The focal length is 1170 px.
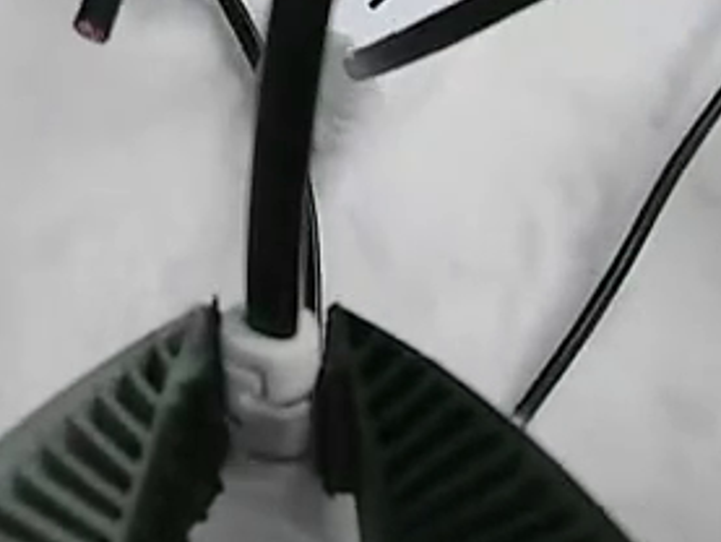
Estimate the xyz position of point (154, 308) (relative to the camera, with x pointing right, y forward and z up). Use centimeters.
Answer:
(-4.8, 27.4, -0.9)

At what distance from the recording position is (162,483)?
10.2 centimetres

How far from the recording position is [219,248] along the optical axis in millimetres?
278

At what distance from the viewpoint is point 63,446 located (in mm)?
102

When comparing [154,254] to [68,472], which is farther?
[154,254]

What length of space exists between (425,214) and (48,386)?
9.6 centimetres

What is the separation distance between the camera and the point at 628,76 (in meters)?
0.288

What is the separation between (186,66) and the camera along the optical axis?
0.289 metres

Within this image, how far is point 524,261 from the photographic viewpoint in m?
0.277

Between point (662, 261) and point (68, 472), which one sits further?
point (662, 261)

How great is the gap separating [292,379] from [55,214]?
0.172 meters

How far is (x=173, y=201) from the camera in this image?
0.280 meters

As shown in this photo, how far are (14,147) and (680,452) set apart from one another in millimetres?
170

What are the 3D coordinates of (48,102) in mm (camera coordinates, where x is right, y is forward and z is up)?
(-77, 286, 41)

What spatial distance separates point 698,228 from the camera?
279mm
